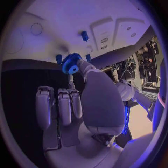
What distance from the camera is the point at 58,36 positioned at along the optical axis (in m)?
0.076

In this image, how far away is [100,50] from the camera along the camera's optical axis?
182 millimetres

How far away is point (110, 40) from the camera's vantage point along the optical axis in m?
0.117

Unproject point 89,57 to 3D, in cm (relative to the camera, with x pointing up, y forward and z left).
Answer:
(9.0, 19.1, -2.8)

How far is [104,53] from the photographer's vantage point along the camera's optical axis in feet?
0.686

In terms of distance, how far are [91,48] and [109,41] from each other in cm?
6.9

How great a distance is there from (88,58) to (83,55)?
0.025 metres

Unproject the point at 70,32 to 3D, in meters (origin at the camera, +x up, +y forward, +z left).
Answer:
(0.091, 0.077, 0.026)

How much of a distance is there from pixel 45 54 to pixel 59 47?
0.046 metres

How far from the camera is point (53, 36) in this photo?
0.069 m

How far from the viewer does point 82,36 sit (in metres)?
0.090

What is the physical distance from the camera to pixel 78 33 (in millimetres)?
86

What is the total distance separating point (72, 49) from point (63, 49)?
0.097 ft

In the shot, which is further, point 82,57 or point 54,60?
point 82,57

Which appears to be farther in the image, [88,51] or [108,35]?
[88,51]

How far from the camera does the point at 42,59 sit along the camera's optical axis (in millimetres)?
110

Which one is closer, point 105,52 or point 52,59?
point 52,59
